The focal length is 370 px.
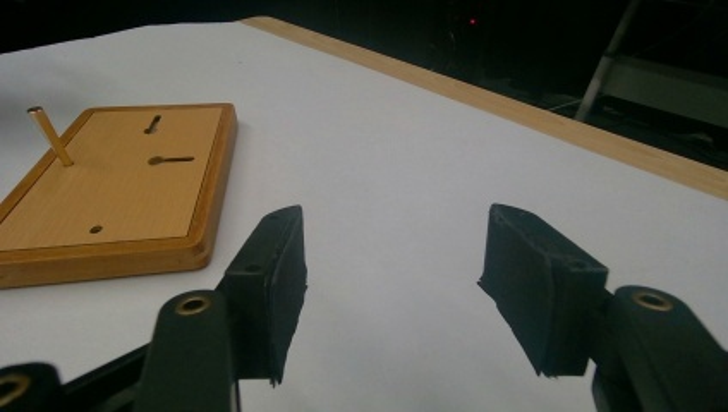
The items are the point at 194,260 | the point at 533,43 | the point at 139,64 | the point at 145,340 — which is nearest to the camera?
the point at 145,340

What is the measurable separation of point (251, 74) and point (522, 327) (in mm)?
413

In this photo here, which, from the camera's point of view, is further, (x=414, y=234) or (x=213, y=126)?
(x=213, y=126)

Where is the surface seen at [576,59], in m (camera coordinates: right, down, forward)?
(0.920, -0.634, 1.604)

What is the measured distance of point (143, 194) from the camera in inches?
9.04

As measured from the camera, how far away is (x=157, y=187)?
0.770ft

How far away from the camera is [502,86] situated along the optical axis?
71.05 inches

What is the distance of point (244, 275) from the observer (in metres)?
0.069

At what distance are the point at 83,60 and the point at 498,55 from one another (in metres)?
1.698

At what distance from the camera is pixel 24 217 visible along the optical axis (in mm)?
212

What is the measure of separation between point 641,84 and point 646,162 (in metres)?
1.333

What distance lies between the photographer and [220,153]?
0.876 ft

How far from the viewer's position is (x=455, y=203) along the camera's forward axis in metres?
0.265

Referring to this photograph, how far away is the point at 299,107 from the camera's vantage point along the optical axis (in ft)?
1.201

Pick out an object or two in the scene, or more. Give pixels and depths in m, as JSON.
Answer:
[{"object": "board", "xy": [112, 198], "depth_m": 0.226}, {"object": "peg", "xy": [50, 134], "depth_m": 0.237}]

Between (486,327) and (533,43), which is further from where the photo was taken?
(533,43)

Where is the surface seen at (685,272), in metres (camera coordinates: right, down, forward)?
(0.195, 0.040, 0.224)

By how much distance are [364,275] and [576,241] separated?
0.140 metres
